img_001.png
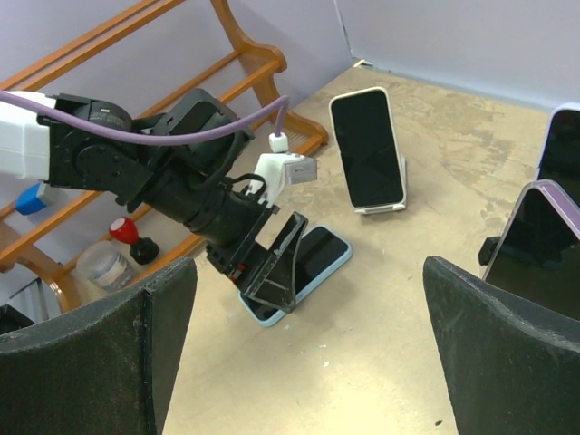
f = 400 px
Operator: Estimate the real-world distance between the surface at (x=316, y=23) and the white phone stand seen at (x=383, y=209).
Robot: Best guess: 49.8 cm.
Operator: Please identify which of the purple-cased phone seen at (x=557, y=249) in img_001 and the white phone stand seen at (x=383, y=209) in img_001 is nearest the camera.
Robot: Closer: the purple-cased phone
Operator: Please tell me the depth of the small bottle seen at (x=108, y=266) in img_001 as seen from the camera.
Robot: The small bottle seen at (x=108, y=266) in img_001 sits about 58.4 cm away.
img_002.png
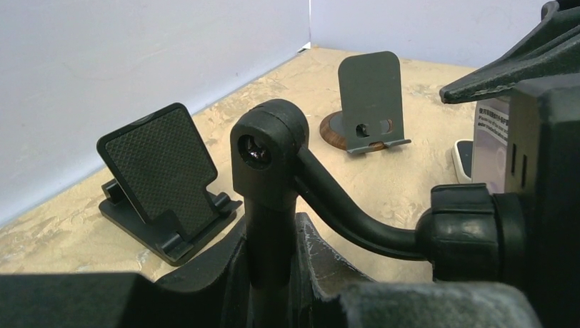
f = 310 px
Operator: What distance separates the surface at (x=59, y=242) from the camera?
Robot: Roughly 25.5 cm from the viewpoint.
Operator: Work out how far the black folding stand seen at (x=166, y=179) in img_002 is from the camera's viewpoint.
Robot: Maybe 21.9 cm.
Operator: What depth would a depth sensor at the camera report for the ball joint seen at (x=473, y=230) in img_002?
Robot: Depth: 8.8 cm.
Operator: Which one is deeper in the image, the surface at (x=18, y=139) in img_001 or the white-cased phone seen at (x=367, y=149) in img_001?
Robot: Probably the white-cased phone seen at (x=367, y=149) in img_001.
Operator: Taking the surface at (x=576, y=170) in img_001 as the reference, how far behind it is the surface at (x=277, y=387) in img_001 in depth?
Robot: Roughly 9.3 cm.
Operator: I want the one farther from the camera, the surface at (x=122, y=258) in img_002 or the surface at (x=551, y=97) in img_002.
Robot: the surface at (x=122, y=258) in img_002
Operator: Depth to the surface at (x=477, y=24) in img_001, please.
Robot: About 58.4 cm.
